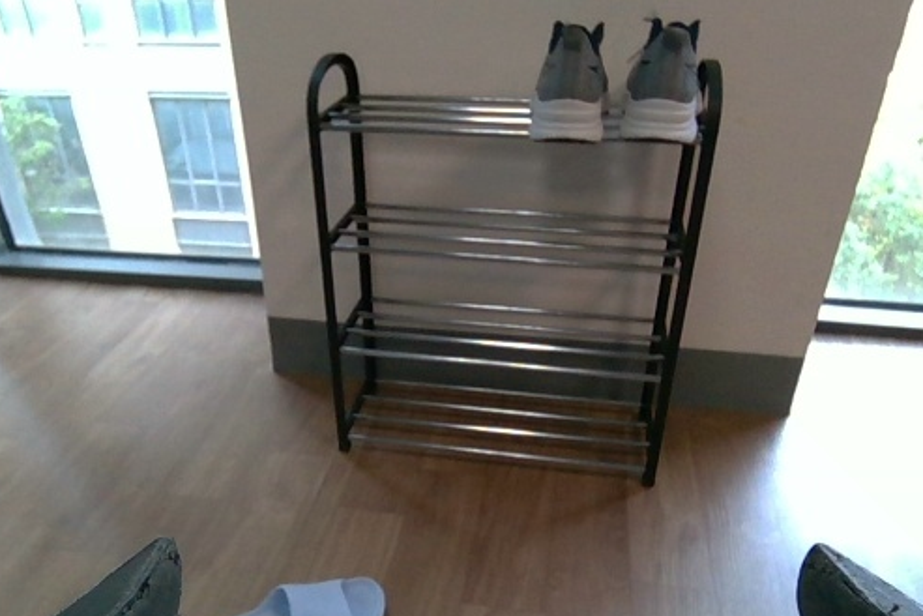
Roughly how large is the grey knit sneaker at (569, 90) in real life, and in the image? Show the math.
True size ≈ 13.6 cm
Edges: (567, 139), (572, 24)
Size in pixels = √((572 − 567)² + (139 − 24)²) = 115 px
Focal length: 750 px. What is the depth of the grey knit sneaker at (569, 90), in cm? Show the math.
Depth = focal length × true size ÷ size in pixels = 750 × 13.6 ÷ 115 = 88.7 cm
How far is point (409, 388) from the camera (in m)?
1.316
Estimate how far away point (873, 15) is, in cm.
91.5
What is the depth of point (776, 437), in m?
1.179
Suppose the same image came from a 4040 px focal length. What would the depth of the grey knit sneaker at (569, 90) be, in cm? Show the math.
Depth = focal length × true size ÷ size in pixels = 4040 × 13.6 ÷ 115 = 477.8 cm
